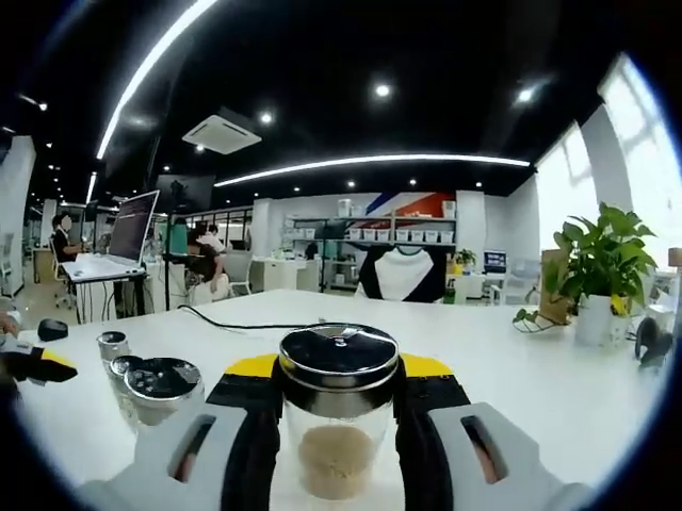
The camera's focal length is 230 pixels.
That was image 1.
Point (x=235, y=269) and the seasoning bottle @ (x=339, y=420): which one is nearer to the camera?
seasoning bottle @ (x=339, y=420)
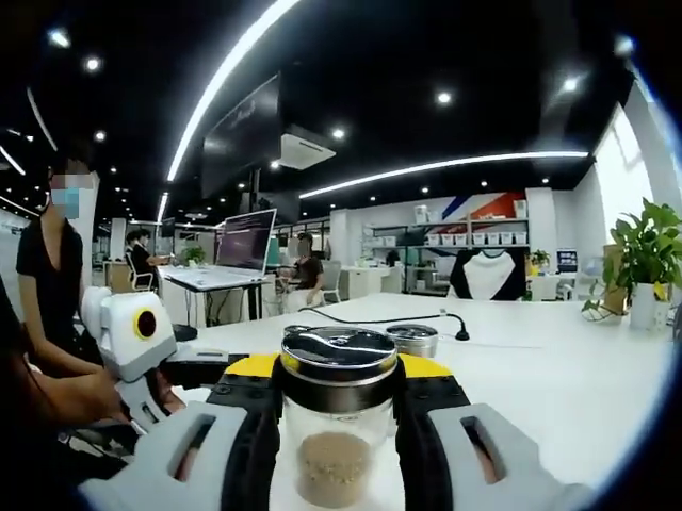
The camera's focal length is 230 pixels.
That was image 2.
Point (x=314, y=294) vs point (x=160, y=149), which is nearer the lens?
point (x=314, y=294)
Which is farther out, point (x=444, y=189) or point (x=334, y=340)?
point (x=444, y=189)
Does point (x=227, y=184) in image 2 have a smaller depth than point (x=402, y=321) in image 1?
no
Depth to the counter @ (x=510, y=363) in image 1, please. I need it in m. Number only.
0.3
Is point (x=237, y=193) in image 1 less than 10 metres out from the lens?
yes
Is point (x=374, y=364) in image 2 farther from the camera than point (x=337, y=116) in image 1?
no
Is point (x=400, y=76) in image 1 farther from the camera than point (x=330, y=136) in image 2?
no
